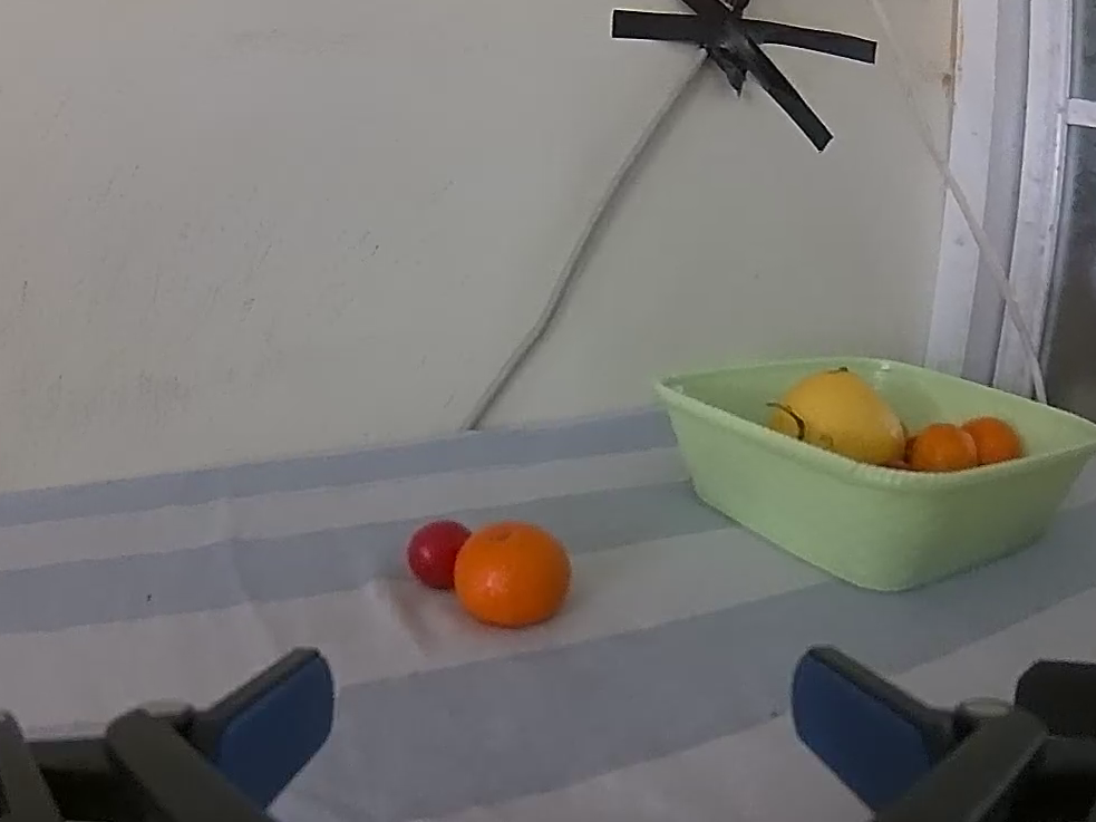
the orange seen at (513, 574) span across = 1.5 inches
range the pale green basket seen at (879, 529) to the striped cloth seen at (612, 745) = 5.1 inches
